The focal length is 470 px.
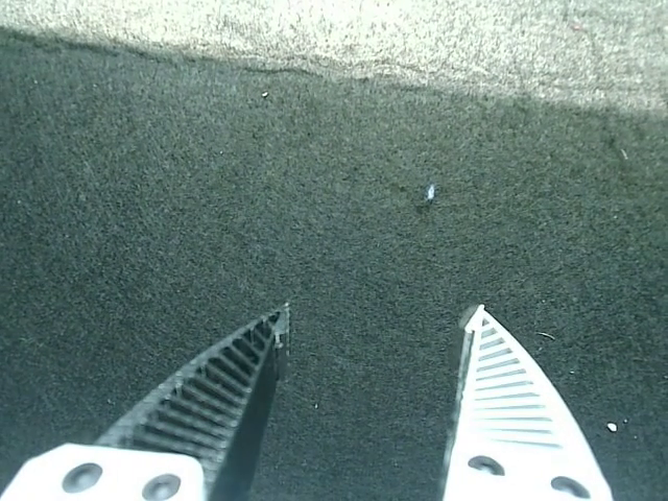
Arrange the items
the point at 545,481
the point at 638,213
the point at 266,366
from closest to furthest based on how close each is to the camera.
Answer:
the point at 545,481 → the point at 266,366 → the point at 638,213

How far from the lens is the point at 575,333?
0.626 ft

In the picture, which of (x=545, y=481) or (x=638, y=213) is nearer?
(x=545, y=481)

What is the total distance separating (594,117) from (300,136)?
120mm

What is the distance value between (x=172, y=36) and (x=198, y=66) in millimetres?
19

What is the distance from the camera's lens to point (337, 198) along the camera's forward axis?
202 millimetres

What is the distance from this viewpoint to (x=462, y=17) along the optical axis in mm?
200

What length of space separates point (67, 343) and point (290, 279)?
108 millimetres

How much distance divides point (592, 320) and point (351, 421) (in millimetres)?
106

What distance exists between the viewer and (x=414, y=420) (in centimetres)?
19.8

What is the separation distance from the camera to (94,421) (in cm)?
21.5

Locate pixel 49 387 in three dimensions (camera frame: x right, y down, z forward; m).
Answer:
(-0.125, 0.066, 0.218)

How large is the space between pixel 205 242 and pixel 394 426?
11.2 centimetres

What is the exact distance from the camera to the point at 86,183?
8.58 inches

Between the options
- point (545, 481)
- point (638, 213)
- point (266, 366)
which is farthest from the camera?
point (638, 213)

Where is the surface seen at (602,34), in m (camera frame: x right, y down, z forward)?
(0.114, -0.085, 0.193)

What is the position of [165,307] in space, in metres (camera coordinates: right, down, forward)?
(-0.070, 0.028, 0.211)

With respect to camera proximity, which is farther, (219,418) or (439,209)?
(439,209)

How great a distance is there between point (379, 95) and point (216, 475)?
166 millimetres

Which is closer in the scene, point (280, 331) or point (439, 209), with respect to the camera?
point (280, 331)

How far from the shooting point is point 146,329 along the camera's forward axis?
212mm

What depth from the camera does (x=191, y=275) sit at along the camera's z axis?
21.0 centimetres

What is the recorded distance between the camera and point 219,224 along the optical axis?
0.685ft
